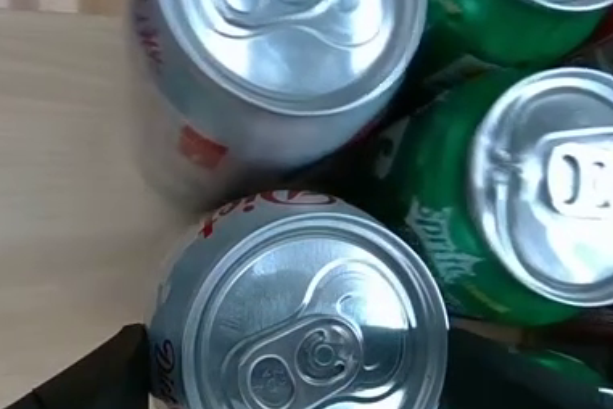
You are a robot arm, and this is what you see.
Move the end effector until it points at the upright can at 296,343 — how far in each direction, sideways and vertical, in cm? Reply in plain English. Answer: Shift 0.4 cm to the left and 0.8 cm up.
